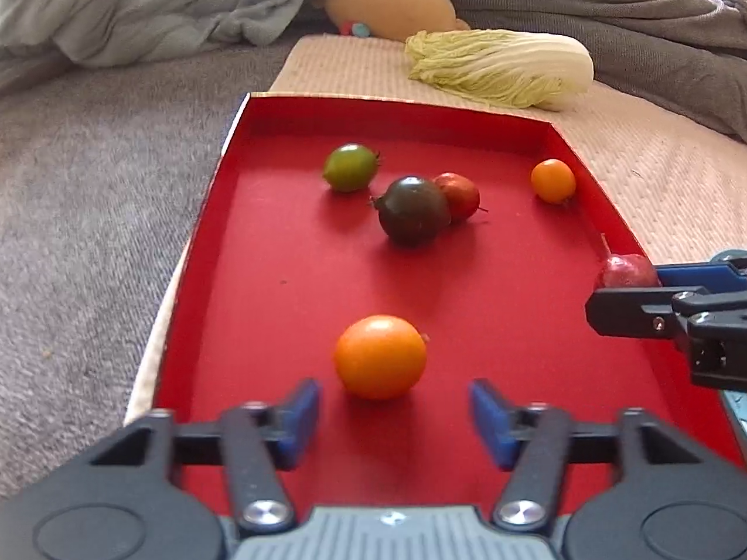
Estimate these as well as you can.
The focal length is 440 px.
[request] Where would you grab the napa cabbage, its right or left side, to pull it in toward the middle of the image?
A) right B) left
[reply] B
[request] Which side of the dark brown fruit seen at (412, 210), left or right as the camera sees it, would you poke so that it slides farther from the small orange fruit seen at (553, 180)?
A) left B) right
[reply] B
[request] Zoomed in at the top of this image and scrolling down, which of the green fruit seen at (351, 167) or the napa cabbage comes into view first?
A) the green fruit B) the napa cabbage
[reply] B
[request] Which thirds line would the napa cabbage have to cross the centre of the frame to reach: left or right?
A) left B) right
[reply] A
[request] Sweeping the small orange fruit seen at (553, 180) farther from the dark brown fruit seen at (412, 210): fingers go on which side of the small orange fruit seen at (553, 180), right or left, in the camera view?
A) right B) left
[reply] B
